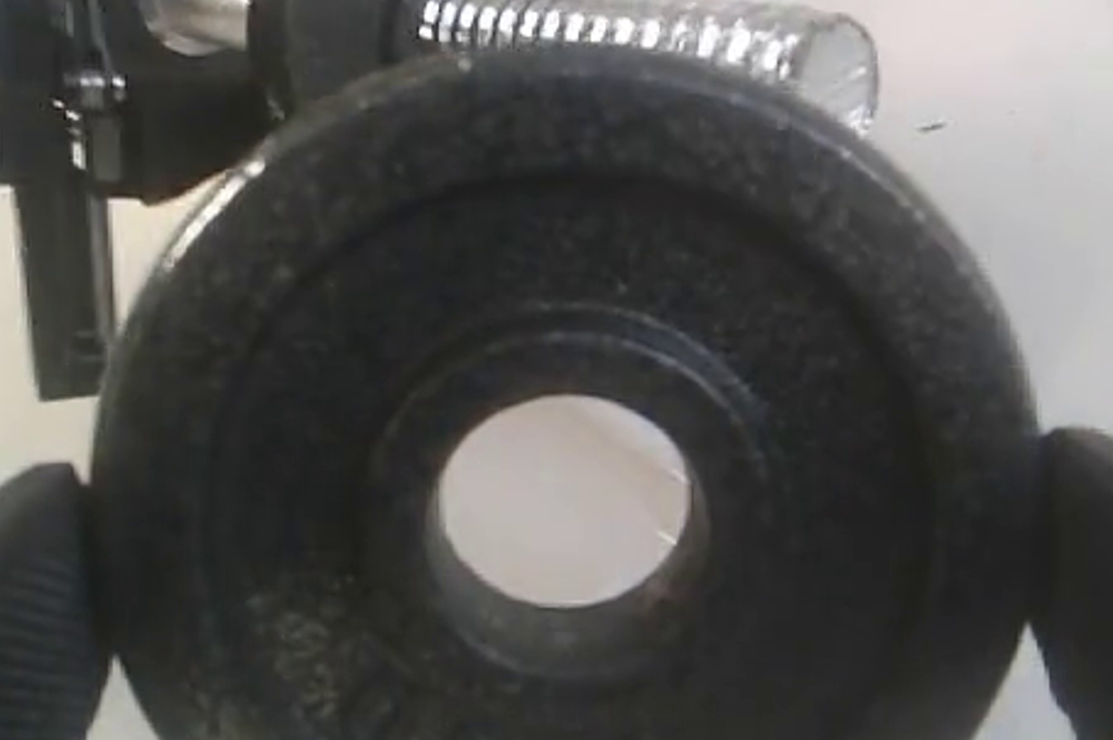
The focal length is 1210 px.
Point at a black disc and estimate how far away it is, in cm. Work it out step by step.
Position in the image: (486, 234)
Opposite edges: (94, 481), (1030, 481)
Size in pixels = 1030 - 94 = 936 px
Physical size ≈ 7.7 cm
Distance from the camera = focal length · physical size / size in pixels = 1210 · 7.7 / 936 = 10.0 cm
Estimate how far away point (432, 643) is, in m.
0.10
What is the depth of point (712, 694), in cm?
10.3
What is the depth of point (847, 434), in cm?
10.0
